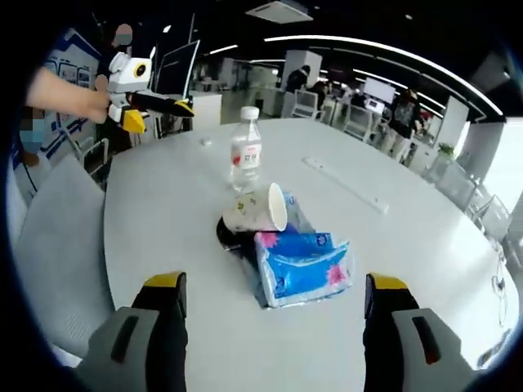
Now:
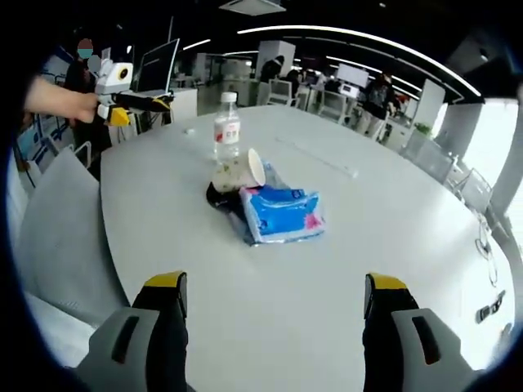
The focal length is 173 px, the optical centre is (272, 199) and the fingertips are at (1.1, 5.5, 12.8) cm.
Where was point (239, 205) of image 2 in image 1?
[253, 253]
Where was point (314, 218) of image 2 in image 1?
[339, 271]
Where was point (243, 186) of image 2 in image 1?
[259, 231]
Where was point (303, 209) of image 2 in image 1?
[328, 261]
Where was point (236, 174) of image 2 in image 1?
[252, 215]
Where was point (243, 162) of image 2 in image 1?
[262, 203]
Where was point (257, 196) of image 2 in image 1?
[274, 252]
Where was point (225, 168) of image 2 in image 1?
[239, 206]
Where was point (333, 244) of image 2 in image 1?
[358, 296]
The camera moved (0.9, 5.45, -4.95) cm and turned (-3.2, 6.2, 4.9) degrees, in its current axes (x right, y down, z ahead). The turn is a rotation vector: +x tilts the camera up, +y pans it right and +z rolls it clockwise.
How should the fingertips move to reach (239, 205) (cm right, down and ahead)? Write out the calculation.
Same point in image 1: (253, 253)
Lens distortion: small
With the camera's turn undone = (253, 253) rotated by (3.2, -6.2, -4.9) degrees = (239, 246)
Shift in y = 246 - 205 = 41 px
Pixels from centre = 246 - 199 = 47 px
Depth = (focal length * move down - pixels from centre * move ahead) / shift = (173 * 5.45 - 47 * (-4.95)) / 41 = (942.85 - (-232.65)) / 41 = 1175.5 / 41 = 28.7 cm
Right of the camera = (x - centre x) * depth / focal length = (239 - 272) * 28.7 / 173 = -5.5 cm
Down from the camera = (y - centre y) * depth / focal length = (205 - 199) * 28.7 / 173 = 1.0 cm
Offset = (right, down, depth) - fingertips = (-5.5, 1.0, 28.7) - (1.1, 5.5, 12.8) = (-6.6, -4.5, 15.9) cm
If I closed now, would that point be between the fingertips? no
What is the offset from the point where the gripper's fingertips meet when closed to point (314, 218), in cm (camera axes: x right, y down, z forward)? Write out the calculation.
Same point in image 1: (339, 271)
Lens distortion: too large to triangulate
Depth by eye ~ 29.7 cm
Right of the camera ~ 7.4 cm
Down from the camera ~ 3.4 cm
Offset = (right, down, depth) - fingertips = (7.4, 3.4, 29.7) - (1.1, 5.5, 12.8) = (6.3, -2.1, 16.9) cm
If I closed now, would that point be between the fingertips? no
